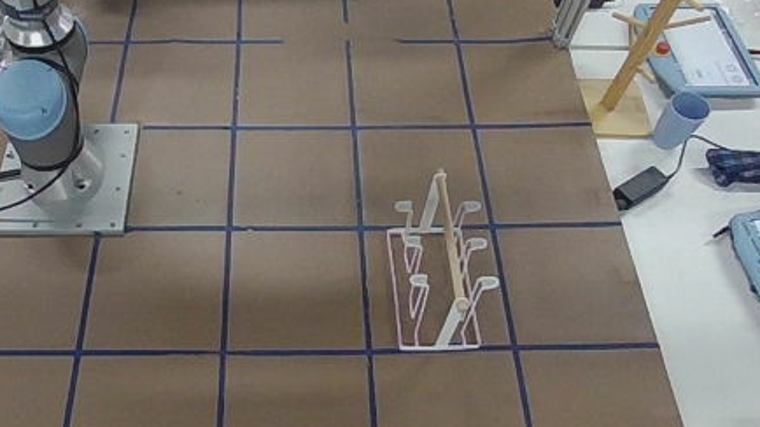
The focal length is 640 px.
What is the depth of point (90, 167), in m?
1.175
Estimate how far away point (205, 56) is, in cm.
139.4
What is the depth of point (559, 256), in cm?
114.8
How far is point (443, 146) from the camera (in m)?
1.271
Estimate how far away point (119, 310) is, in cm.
110.2
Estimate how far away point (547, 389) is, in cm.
102.8
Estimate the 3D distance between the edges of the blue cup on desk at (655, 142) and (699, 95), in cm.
12.1
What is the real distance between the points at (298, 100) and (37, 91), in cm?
52.8
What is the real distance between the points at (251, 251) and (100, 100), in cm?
49.0
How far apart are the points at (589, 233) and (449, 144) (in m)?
0.310
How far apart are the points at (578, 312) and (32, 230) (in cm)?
97.7
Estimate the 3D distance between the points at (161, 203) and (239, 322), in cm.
29.0
